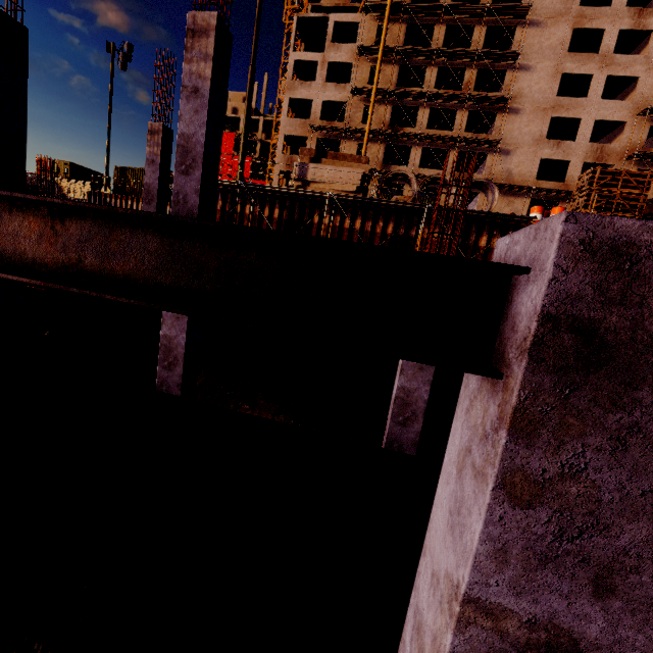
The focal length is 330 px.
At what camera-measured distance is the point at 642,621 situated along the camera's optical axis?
989 millimetres

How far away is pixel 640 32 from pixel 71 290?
5212 centimetres

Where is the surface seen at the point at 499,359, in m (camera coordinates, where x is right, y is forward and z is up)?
(0.62, 1.16, -0.12)

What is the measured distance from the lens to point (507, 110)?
106ft

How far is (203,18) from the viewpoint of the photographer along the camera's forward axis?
19.5 feet

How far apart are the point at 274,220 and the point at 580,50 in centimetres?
4305

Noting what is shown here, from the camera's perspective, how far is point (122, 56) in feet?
83.1

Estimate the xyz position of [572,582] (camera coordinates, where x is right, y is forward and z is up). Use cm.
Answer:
(77, 101, -79)

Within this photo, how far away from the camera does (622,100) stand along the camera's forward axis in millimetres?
34094

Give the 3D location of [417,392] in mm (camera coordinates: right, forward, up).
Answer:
(1685, 6023, -1214)

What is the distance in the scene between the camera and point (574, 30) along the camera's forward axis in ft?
107

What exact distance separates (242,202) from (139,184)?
56.2ft

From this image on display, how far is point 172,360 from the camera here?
22.9ft

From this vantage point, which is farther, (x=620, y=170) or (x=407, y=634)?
(x=620, y=170)

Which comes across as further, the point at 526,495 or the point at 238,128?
the point at 238,128

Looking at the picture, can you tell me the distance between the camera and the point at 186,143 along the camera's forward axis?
20.7 feet

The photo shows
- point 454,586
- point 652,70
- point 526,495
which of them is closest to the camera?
point 526,495

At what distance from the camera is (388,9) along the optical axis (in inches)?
1283

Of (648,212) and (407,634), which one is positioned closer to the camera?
(407,634)

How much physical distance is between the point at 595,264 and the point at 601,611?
3.49 ft

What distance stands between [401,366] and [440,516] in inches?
180

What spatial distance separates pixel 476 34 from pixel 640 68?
1566 centimetres

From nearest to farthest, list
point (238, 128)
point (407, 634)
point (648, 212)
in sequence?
point (407, 634) < point (648, 212) < point (238, 128)
